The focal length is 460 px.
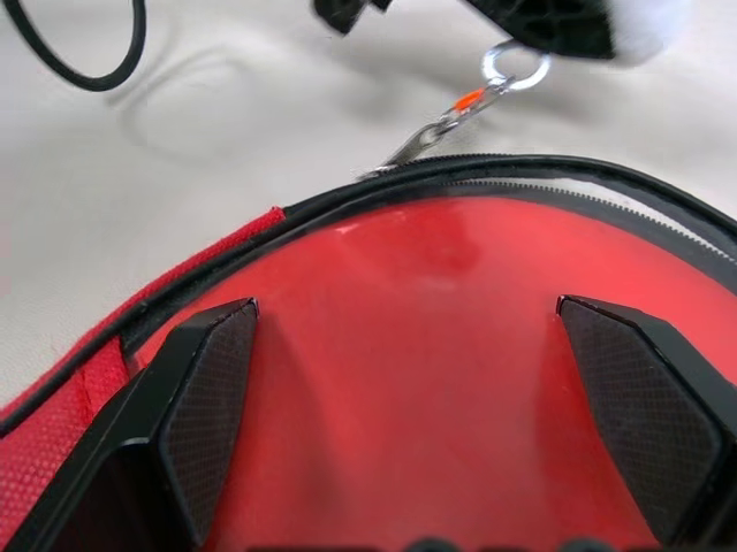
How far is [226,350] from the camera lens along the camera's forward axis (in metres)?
0.083

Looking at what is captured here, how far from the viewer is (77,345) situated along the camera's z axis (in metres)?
0.103

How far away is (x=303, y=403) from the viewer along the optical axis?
9.5cm

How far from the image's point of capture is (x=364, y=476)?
87 mm

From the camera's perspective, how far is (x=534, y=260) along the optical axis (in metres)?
0.115

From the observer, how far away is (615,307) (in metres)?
0.087

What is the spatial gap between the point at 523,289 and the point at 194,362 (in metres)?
0.078

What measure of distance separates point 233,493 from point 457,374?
0.168 feet

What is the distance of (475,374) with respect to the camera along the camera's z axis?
0.099 meters

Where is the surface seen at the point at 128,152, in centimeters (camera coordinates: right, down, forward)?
(-8.4, -4.4, 16.1)

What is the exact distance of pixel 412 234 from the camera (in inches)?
4.66

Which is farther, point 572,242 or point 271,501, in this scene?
point 572,242

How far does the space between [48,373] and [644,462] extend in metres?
0.117

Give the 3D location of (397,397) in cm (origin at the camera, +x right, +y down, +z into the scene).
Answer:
(0.7, 2.6, 9.6)

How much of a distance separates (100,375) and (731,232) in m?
0.170

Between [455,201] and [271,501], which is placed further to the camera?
[455,201]

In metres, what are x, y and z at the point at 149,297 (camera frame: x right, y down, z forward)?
(-0.050, 0.005, 0.107)

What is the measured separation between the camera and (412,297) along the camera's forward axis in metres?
0.109

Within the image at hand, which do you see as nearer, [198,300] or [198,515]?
[198,515]

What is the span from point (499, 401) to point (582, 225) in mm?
57

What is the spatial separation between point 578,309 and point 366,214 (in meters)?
0.057
